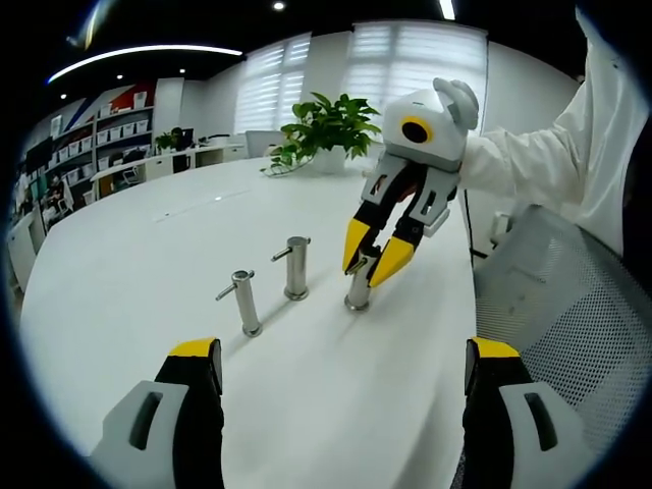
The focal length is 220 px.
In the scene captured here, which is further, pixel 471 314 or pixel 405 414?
pixel 471 314

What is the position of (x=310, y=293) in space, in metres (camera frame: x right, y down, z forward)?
(-0.033, 0.050, 0.233)

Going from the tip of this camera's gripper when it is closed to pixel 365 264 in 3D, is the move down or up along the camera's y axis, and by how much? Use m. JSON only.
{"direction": "up", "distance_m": 0.045}

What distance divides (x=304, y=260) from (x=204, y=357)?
0.14 m

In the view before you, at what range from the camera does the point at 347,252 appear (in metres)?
0.19

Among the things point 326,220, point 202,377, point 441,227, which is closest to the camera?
point 202,377

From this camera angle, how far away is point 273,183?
2.099ft

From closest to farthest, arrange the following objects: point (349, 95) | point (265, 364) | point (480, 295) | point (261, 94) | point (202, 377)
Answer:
point (202, 377), point (265, 364), point (480, 295), point (349, 95), point (261, 94)

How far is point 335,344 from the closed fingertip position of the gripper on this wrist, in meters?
0.07

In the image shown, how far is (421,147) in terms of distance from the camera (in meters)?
0.16

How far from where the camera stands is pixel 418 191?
7.41 inches

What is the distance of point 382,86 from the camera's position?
1.95 meters

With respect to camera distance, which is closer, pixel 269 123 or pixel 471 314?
pixel 471 314

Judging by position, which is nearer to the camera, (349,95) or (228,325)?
(228,325)

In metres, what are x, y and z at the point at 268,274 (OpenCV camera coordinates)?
(-0.087, 0.031, 0.252)

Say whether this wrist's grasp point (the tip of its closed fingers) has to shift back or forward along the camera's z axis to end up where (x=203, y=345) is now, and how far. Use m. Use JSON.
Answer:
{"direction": "back", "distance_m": 0.031}

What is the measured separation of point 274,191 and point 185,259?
366 millimetres

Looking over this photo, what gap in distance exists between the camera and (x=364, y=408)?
5.02 inches

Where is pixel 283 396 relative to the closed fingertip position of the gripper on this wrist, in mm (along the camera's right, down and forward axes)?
(-45, 50, 12)

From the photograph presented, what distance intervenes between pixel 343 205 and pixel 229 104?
4.46m

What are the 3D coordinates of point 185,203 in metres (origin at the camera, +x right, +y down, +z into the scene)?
(-0.384, -0.113, 0.430)

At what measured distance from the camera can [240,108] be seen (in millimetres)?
3097

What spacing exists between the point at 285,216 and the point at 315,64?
3.07 meters

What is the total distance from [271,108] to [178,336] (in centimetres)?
363.1

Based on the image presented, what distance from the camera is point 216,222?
358 millimetres

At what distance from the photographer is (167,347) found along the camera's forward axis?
0.13 m

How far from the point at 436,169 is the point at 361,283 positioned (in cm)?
13.1
